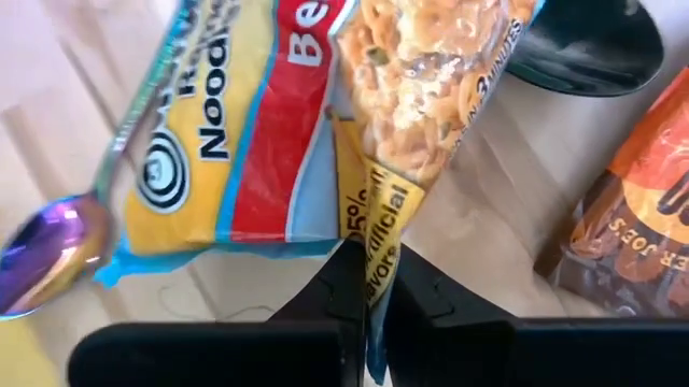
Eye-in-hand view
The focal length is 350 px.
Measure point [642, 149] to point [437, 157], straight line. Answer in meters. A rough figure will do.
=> 0.09
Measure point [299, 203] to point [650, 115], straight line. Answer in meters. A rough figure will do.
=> 0.12
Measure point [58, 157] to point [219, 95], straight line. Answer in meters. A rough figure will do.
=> 0.11
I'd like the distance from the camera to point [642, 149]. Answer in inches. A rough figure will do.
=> 5
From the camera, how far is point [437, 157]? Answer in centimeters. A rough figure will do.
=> 7
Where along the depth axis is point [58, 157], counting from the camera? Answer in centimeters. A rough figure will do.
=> 16
